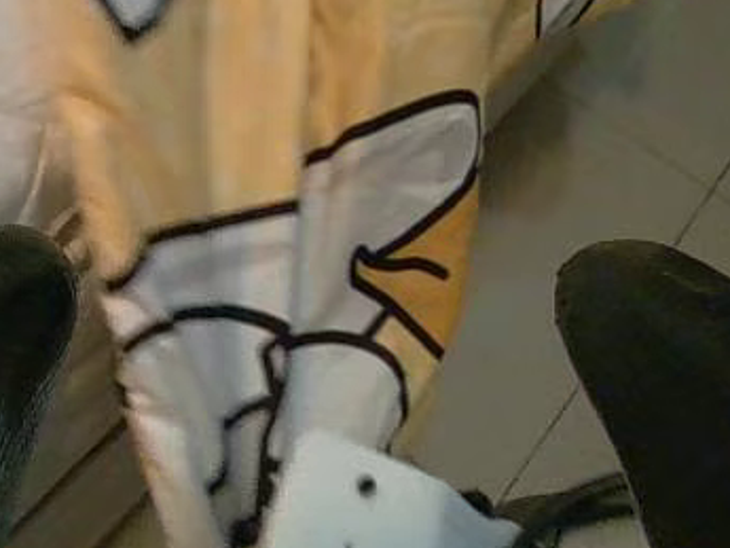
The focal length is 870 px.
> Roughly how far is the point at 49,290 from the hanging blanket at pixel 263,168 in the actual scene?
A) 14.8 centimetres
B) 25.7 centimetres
B
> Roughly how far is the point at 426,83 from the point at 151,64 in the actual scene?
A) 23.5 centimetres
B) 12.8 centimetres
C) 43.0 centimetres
B
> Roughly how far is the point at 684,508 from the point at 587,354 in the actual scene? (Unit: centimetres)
2.3 centimetres
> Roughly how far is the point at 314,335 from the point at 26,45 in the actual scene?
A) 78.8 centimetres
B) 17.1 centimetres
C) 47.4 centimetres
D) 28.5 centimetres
B
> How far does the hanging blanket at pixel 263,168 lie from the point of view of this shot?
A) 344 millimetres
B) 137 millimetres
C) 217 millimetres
A
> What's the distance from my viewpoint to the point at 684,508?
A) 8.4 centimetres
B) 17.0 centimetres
A
